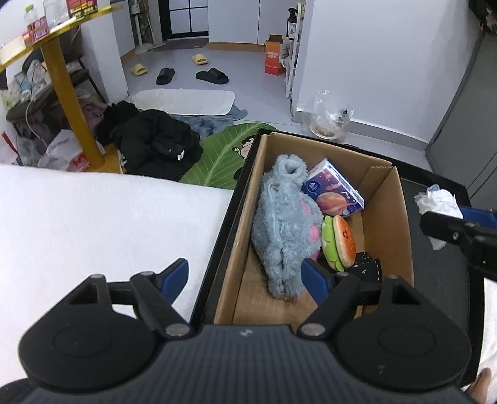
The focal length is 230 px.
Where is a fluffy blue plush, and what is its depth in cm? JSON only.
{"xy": [283, 224], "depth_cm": 19.3}
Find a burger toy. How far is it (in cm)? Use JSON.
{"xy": [338, 242], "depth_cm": 21.4}
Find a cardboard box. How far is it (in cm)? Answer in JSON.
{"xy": [388, 217], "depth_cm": 21.9}
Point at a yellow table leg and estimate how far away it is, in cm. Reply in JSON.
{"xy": [71, 108], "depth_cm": 64.5}
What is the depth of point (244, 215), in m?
0.179
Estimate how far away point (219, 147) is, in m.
1.036
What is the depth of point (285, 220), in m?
0.193
